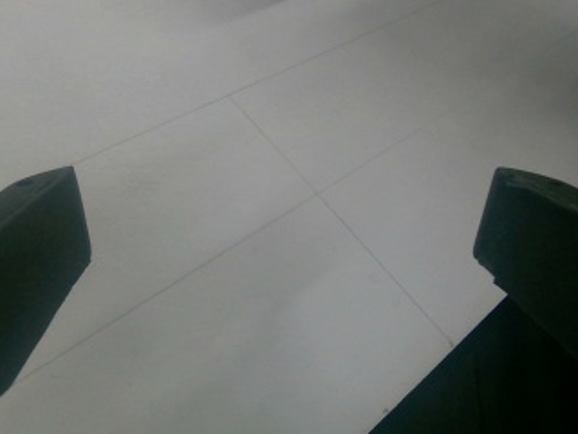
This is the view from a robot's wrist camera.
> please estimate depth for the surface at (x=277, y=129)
approx. 25.4 cm
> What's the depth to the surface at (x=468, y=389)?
approx. 19.5 cm
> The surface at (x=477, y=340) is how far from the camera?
approx. 20.9 cm
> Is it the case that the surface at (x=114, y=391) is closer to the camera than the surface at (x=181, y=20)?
yep
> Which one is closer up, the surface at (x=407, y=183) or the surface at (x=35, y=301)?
the surface at (x=35, y=301)
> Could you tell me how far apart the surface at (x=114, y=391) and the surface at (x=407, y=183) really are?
approx. 19.8 cm
